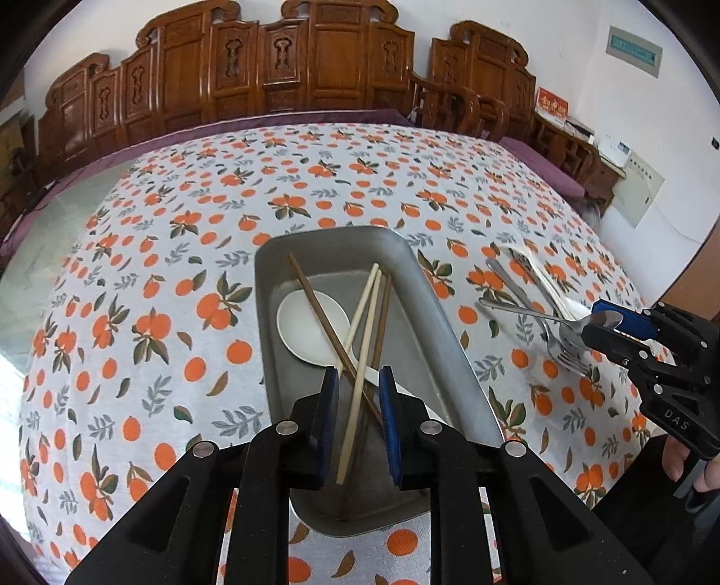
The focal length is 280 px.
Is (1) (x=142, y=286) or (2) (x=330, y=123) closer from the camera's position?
(1) (x=142, y=286)

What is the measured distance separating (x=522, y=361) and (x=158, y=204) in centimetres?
51.2

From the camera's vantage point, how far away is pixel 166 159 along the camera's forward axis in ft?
1.38

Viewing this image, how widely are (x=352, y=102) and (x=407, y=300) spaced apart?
1190mm

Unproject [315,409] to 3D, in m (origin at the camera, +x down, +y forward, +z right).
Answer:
(0.036, 0.091, -0.016)

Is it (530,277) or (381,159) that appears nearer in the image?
(530,277)

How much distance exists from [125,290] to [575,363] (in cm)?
49.8

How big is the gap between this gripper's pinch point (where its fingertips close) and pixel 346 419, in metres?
0.07

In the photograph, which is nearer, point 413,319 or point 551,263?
point 413,319

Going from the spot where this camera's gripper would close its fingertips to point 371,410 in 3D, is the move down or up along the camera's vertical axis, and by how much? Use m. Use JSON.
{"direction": "down", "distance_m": 0.040}

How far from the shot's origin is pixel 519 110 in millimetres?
1096

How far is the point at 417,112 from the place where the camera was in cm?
94.8

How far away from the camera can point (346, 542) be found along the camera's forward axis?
13.1 cm

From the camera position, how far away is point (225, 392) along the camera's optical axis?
18.4 centimetres

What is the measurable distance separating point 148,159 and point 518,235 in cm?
75.6

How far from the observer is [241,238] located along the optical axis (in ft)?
0.93

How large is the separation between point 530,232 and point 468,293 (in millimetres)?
213

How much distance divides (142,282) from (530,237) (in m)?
0.52

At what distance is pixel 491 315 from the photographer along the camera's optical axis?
0.840 feet

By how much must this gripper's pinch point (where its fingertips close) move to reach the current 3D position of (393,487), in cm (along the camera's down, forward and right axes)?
(8.8, 2.7, 2.3)

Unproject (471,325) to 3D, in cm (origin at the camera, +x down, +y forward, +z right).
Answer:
(1.8, 24.6, 10.5)

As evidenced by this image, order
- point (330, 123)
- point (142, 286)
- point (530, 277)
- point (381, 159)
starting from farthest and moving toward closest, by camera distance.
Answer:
1. point (330, 123)
2. point (381, 159)
3. point (530, 277)
4. point (142, 286)

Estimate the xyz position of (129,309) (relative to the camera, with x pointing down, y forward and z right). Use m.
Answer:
(0.004, 0.211, -0.235)

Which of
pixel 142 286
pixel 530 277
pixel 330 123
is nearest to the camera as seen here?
pixel 142 286

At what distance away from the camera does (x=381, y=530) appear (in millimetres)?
138

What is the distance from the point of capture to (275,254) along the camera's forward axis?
0.695ft

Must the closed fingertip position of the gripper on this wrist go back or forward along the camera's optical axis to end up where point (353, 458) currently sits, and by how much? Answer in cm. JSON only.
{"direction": "forward", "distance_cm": 3.7}
